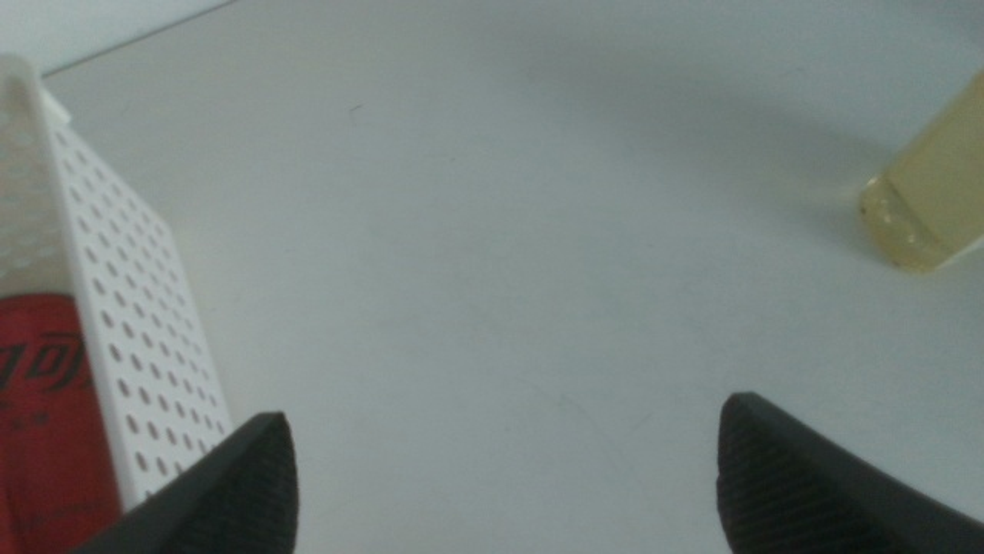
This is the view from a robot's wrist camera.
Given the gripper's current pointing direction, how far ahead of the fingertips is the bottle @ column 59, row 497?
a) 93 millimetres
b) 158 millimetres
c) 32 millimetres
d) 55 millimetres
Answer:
b
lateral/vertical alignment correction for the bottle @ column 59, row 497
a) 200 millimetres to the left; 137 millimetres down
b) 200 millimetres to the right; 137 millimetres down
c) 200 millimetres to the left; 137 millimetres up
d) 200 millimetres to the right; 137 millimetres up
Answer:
a
